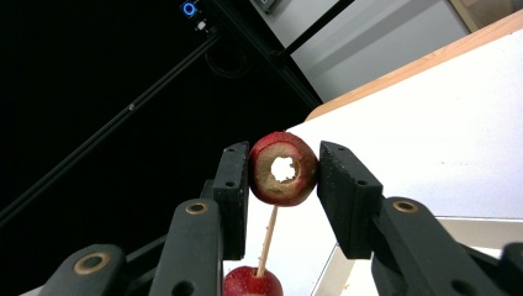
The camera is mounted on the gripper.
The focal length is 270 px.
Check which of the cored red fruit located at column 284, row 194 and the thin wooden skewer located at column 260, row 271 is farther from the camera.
the thin wooden skewer
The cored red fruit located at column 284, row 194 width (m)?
around 0.022 metres
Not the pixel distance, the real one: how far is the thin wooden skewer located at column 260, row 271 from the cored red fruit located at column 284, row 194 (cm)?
around 5.4 centimetres
